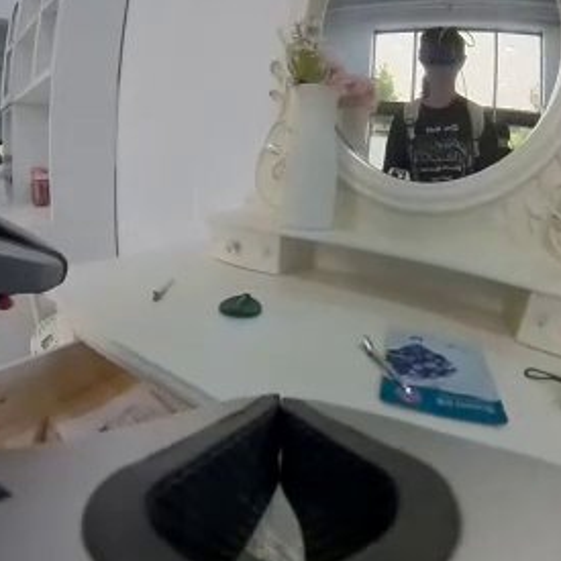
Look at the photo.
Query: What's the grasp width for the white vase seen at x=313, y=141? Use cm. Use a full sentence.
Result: The width across the white vase seen at x=313, y=141 works out to 8.0 cm.
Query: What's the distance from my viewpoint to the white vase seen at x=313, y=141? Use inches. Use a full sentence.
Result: The white vase seen at x=313, y=141 has a depth from the camera of 18.7 in.
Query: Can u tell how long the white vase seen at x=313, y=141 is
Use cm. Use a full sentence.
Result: Lengthwise, the white vase seen at x=313, y=141 comes in at around 23.0 cm.
